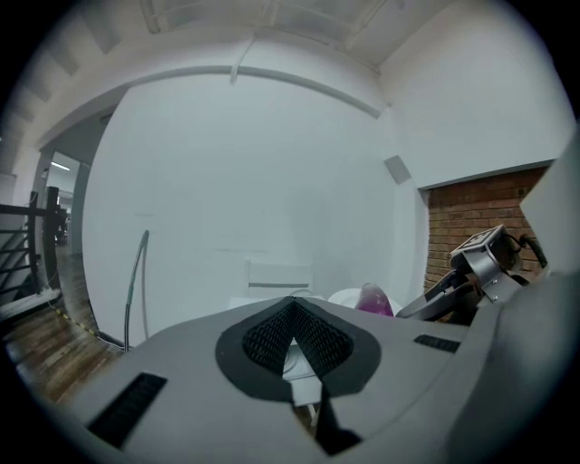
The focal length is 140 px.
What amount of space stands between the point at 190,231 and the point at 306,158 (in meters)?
0.731

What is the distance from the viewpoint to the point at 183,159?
1.820ft

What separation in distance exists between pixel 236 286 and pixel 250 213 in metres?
0.380

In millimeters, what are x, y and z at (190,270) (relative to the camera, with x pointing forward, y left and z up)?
(580, 506, -202)

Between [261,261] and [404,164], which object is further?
[404,164]

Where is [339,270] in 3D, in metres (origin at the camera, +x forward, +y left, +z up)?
(0.780, -0.287, -0.242)

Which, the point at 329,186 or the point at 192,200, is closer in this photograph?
the point at 192,200

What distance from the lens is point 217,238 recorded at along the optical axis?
2.016 feet

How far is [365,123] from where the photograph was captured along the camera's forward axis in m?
0.862

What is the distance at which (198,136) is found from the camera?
1.869ft

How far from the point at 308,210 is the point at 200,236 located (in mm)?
568

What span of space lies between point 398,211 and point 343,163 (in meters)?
0.596

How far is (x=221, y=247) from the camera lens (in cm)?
62.0

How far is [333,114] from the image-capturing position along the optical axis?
0.782 meters

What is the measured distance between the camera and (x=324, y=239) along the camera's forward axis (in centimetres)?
75.4

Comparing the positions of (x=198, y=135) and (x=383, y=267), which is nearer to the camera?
(x=198, y=135)

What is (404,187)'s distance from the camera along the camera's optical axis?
87.2 centimetres
